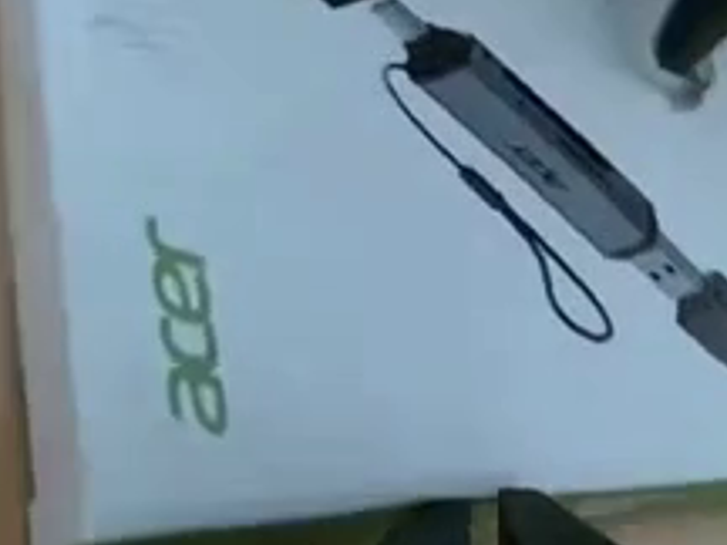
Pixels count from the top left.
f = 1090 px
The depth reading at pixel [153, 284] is 3.5 inches.
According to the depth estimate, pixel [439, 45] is 4.6 inches from the camera.
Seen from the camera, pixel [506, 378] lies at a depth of 4.1 inches.
